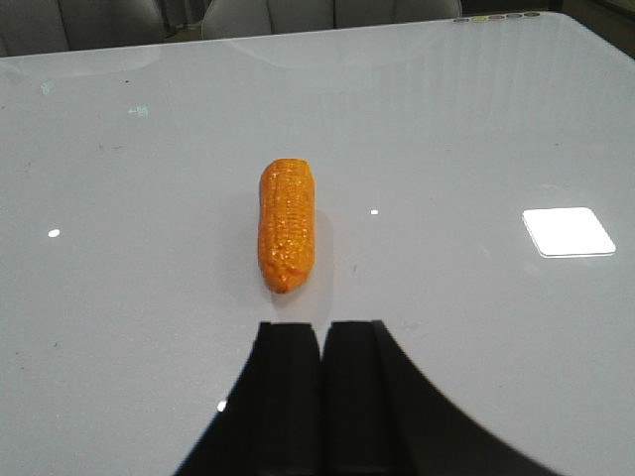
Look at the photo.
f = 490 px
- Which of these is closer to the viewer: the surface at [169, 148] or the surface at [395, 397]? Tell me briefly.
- The surface at [395, 397], it seems.
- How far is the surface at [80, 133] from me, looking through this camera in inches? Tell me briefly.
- The camera is 22.7 inches from the surface at [80, 133].
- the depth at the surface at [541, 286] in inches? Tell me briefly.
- Estimated at 12.7 inches.
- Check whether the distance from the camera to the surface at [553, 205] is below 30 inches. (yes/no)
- Yes.
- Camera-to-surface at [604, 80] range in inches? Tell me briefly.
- Somewhere near 22.8 inches.
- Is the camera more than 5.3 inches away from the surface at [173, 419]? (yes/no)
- Yes.
